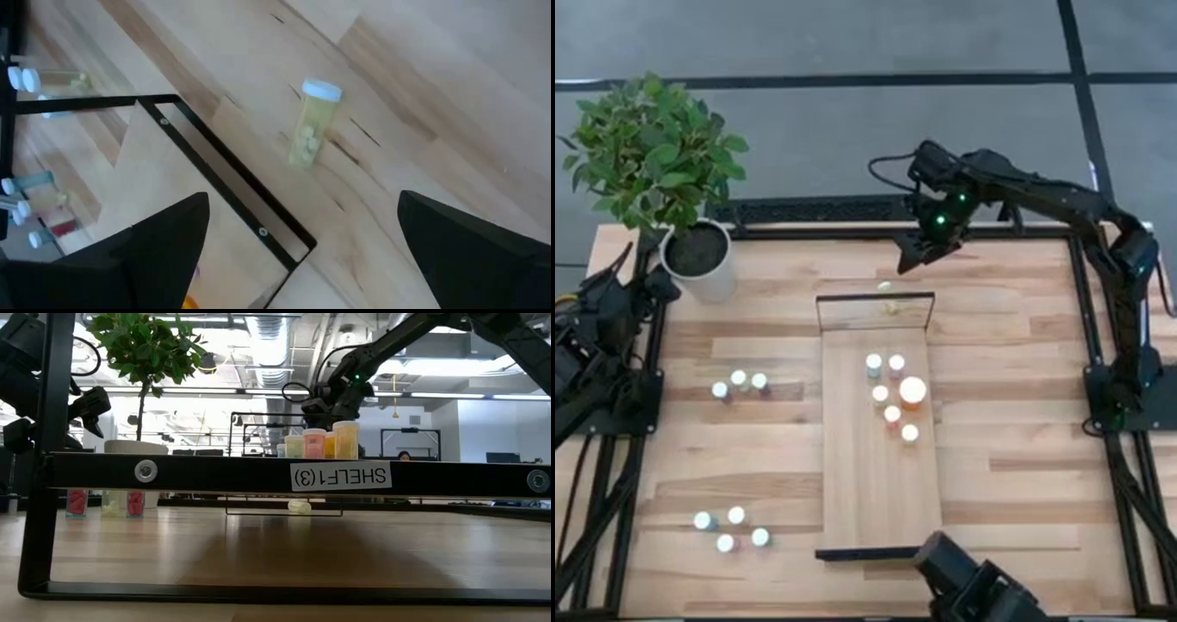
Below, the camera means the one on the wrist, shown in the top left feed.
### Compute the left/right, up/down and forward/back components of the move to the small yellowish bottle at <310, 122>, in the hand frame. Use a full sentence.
Reaching the small yellowish bottle at <310, 122> means the fingers travel 0.015 m to the right, 0.003 m up and 0.117 m forward.

